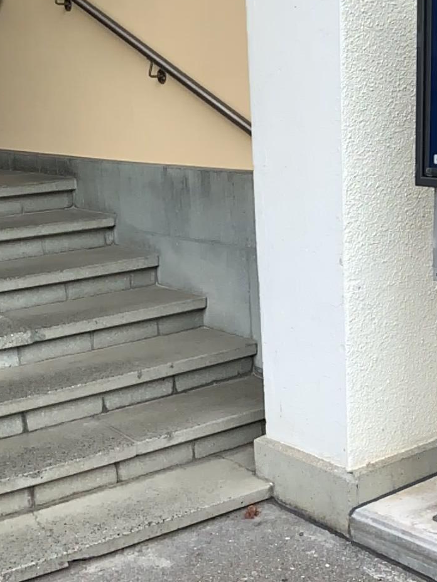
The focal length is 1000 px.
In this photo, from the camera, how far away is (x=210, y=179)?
4.13 metres

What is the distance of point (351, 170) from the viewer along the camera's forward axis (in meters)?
2.88

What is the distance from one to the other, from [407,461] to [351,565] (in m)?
0.39

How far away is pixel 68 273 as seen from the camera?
4283mm

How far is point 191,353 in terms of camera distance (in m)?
3.98

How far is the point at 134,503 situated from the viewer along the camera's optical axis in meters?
3.21

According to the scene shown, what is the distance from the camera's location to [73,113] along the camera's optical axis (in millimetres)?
4812

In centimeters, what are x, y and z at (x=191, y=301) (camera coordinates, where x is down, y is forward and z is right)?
(5, 425, -11)

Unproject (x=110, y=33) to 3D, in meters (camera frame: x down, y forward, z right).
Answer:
(-1.13, 4.53, -0.47)

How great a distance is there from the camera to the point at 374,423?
3044mm

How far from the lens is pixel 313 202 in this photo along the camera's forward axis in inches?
117

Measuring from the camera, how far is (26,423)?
3.48 metres

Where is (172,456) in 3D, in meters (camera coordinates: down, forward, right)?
(0.58, 3.45, -0.16)
